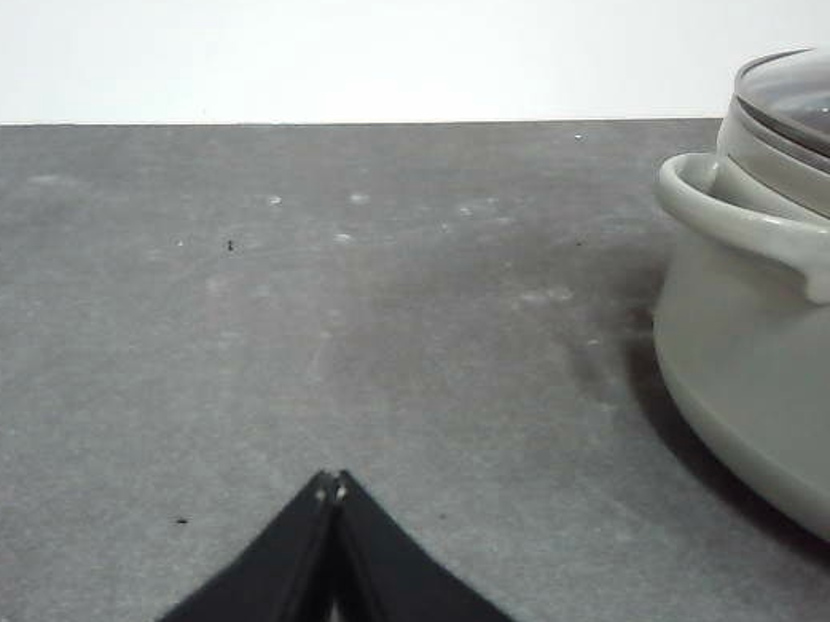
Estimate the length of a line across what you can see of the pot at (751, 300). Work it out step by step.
True size ≈ 17.5 cm
Opposite edges: (741, 67), (741, 480)
Apparent size = 480 - 67 = 413 px
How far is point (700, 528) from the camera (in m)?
0.280
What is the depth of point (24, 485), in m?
0.298
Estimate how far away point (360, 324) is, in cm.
40.6
